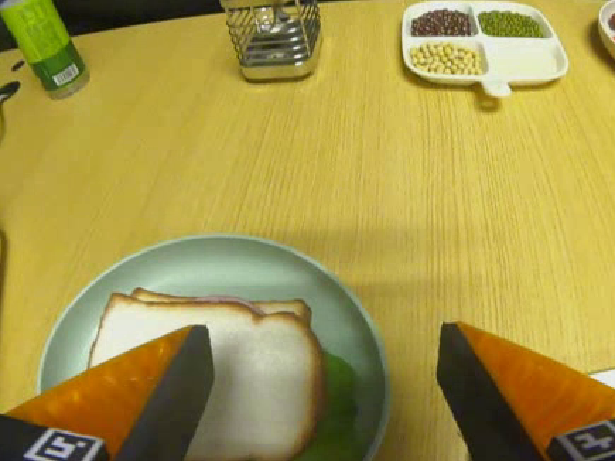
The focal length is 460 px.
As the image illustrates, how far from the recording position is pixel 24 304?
307 millimetres

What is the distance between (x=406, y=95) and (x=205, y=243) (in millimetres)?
227

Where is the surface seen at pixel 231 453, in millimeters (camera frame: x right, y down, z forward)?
(-36, 121, 193)

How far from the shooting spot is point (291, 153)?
0.358 metres

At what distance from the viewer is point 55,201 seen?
0.369 m

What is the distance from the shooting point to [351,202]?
1.047 ft

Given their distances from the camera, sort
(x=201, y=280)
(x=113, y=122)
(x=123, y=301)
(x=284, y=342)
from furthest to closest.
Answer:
(x=113, y=122), (x=201, y=280), (x=123, y=301), (x=284, y=342)

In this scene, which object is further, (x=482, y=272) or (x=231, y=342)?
(x=482, y=272)

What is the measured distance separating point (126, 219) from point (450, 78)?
29.5 centimetres

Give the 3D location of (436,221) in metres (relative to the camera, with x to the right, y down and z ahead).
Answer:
(0.084, -0.005, 0.296)

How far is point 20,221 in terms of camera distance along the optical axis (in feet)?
1.188

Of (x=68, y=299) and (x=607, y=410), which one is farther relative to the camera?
(x=68, y=299)

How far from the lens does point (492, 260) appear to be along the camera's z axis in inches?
10.66

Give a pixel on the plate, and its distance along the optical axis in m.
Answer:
[225, 265], 0.280 m

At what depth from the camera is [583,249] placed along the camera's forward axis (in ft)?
0.847

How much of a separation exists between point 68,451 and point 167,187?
0.991 feet

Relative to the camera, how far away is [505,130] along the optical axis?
0.329 m

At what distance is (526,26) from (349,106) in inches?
8.58
